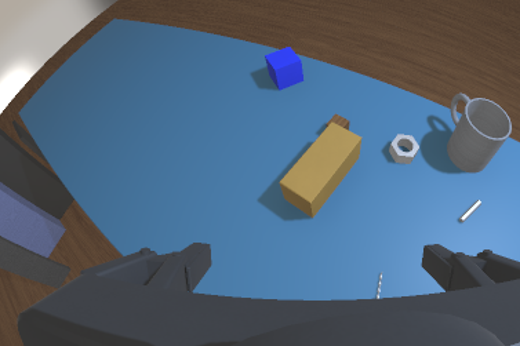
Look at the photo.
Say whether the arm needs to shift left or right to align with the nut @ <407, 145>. Right
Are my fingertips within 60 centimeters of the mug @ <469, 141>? Yes
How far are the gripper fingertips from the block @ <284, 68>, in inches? Roughly 16.4 inches
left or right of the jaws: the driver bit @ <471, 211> Right
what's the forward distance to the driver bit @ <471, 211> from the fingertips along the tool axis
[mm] Roughly 229 millimeters
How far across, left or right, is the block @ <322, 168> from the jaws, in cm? 1.9 centimeters to the right
